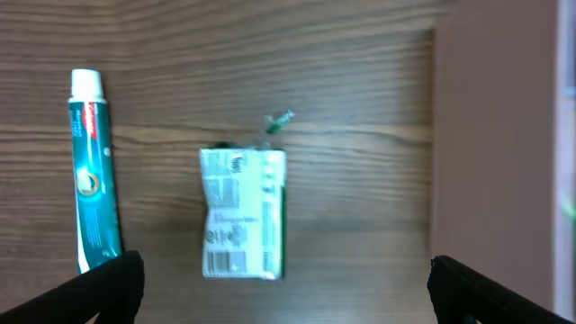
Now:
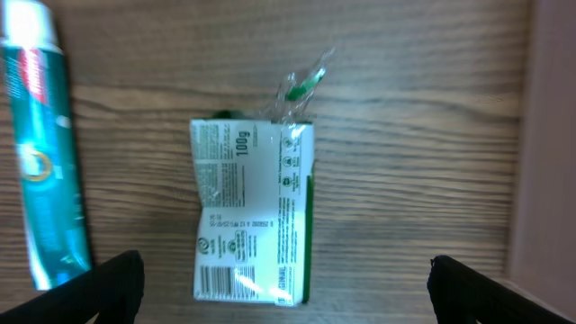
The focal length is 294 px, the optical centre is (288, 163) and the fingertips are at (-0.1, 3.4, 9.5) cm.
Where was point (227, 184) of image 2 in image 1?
[226, 193]
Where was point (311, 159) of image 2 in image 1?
[284, 175]
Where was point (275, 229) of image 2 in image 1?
[260, 223]
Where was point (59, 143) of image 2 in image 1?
[104, 167]
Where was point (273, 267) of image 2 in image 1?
[259, 251]
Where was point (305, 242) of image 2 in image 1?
[281, 233]
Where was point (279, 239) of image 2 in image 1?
[263, 231]
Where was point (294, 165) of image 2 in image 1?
[272, 179]
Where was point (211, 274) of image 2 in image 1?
[215, 257]
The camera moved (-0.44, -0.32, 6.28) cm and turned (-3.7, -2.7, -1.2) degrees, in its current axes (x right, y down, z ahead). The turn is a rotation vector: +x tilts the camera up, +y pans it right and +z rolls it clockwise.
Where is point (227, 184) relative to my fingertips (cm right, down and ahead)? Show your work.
Match in image 1: (226, 193)
Lens distortion: small
Without the rotation = (226, 193) rotated by (3.7, 2.7, 1.2) degrees = (240, 173)
Parallax in x = 240 - 227 = 13 px
Pixels from centre = 240 - 288 = -48 px
Depth = (focal length * move right - pixels from centre * move ahead) / parallax = (294 * (-0.44) - (-48) * 6.28) / 13 = (-129.36 - (-301.44)) / 13 = 172.08 / 13 = 13.2 cm
Right of the camera = (x - centre x) * depth / focal length = (227 - 288) * 13.2 / 294 = -2.7 cm
Down from the camera = (y - centre y) * depth / focal length = (184 - 163) * 13.2 / 294 = 0.9 cm
From the fingertips = (right, down, depth) - fingertips = (-2.7, 0.9, 13.2) - (-0.1, 3.4, 9.5) = (-2.6, -2.5, 3.7) cm
If I closed now, would that point be between the fingertips? no
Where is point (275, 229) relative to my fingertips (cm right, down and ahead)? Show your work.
Match in image 1: (260, 223)
Lens distortion: small
Without the rotation = (260, 223) rotated by (3.7, 2.7, 1.2) degrees = (273, 203)
Parallax in y = 203 - 229 = -26 px
Pixels from centre = 203 - 163 = 40 px
Depth = (focal length * move down - pixels from centre * move ahead) / parallax = (294 * (-0.32) - 40 * 6.28) / (-26) = (-94.08 - 251.2) / (-26) = -345.28 / (-26) = 13.3 cm
Right of the camera = (x - centre x) * depth / focal length = (275 - 288) * 13.3 / 294 = -0.6 cm
Down from the camera = (y - centre y) * depth / focal length = (229 - 163) * 13.3 / 294 = 3.0 cm
From the fingertips = (right, down, depth) - fingertips = (-0.6, 3.0, 13.3) - (-0.1, 3.4, 9.5) = (-0.5, -0.4, 3.8) cm
If I closed now, would that point be between the fingertips? no
